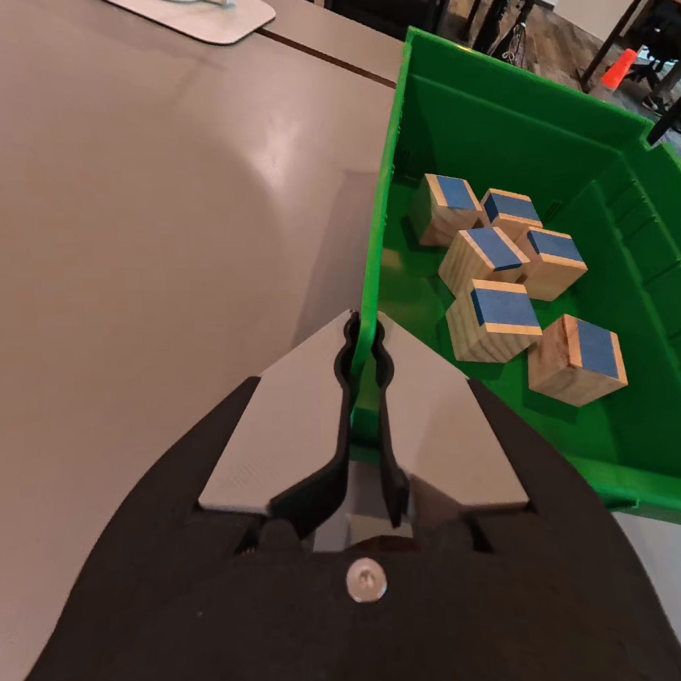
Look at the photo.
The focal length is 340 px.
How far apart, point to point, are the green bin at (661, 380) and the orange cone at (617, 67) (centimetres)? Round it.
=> About 175 cm
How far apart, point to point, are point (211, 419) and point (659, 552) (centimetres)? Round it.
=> About 26 cm
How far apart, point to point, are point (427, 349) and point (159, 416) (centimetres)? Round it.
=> About 14 cm
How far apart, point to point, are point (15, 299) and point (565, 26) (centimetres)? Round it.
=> About 685 cm
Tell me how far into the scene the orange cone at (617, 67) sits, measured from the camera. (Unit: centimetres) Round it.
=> About 126 cm
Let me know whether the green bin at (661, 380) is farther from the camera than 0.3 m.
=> No
